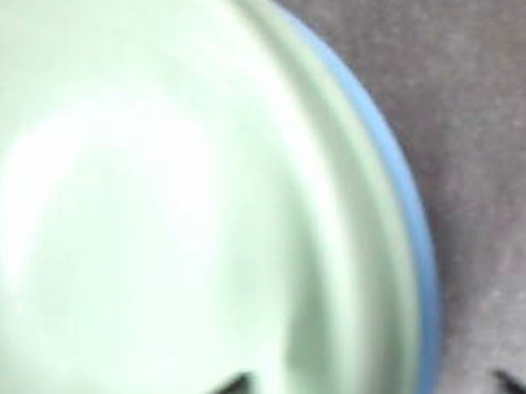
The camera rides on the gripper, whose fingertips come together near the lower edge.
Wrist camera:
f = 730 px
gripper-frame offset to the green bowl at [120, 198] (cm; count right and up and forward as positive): -6, 2, 6
